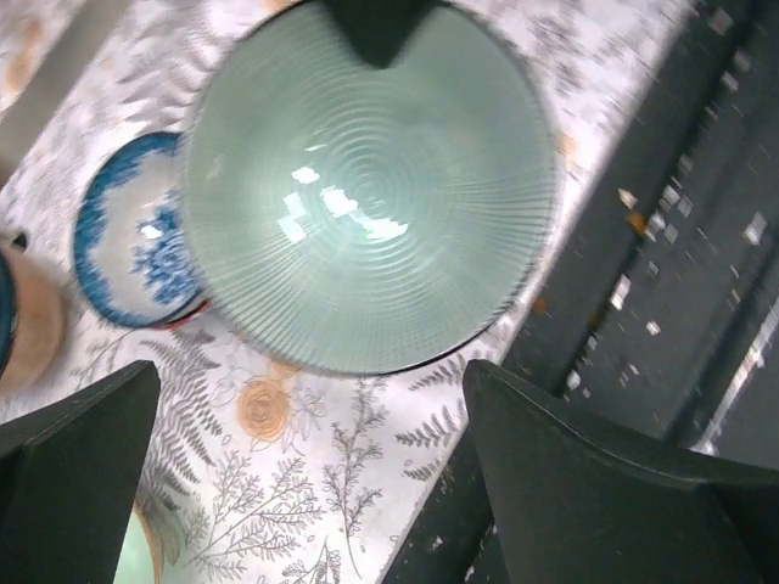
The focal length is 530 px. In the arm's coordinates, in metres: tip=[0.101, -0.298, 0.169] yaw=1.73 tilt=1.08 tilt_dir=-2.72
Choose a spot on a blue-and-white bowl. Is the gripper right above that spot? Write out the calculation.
Blue-and-white bowl: pixel (139, 282)
Where the gripper would land: (328, 364)
Error right in the picture ≈ -0.188 m
Error up in the picture ≈ 0.057 m
Picture right, in the arm's axes = (cos(yaw), sin(yaw)) = (cos(1.73), sin(1.73)) = (-0.159, 0.987)
Picture up, in the arm's axes = (-sin(yaw), cos(yaw)) = (-0.987, -0.159)
Move = error right × picture right + error up × picture up = -0.188 × (-0.159, 0.987) + 0.057 × (-0.987, -0.159) = (-0.026, -0.195) m
Target = tip + move = (0.101, -0.298) + (-0.026, -0.195) = (0.075, -0.493) m
Length of the move = √((-0.026)² + (-0.195)²) = 0.197 m
Lined up (within 0.02 m)? 0.197 ≥ 0.02, so no
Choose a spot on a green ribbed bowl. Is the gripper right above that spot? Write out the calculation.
Green ribbed bowl: pixel (368, 189)
Where the gripper would land: (328, 364)
Error right in the picture ≈ 0.004 m
Error up in the picture ≈ 0.062 m
Picture right, in the arm's axes = (cos(yaw), sin(yaw)) = (cos(1.73), sin(1.73)) = (-0.159, 0.987)
Picture up, in the arm's axes = (-sin(yaw), cos(yaw)) = (-0.987, -0.159)
Move = error right × picture right + error up × picture up = 0.004 × (-0.159, 0.987) + 0.062 × (-0.987, -0.159) = (-0.062, -0.006) m
Target = tip + move = (0.101, -0.298) + (-0.062, -0.006) = (0.039, -0.304) m
Length of the move = √((-0.062)² + (-0.006)²) = 0.062 m
Lined up (within 0.02 m)? 0.062 ≥ 0.02, so no
